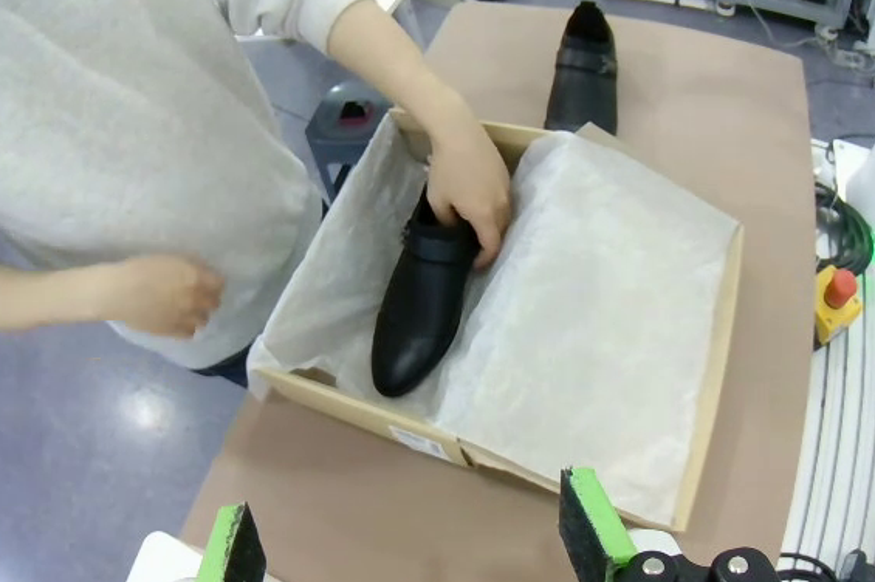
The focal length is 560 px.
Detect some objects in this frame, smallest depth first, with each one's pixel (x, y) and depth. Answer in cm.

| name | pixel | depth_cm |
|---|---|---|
| white tissue paper | [587, 339] | 48.0 |
| red emergency stop button | [841, 287] | 52.8 |
| cardboard shoe box | [282, 359] | 52.8 |
| gray plastic stool | [339, 130] | 150.1 |

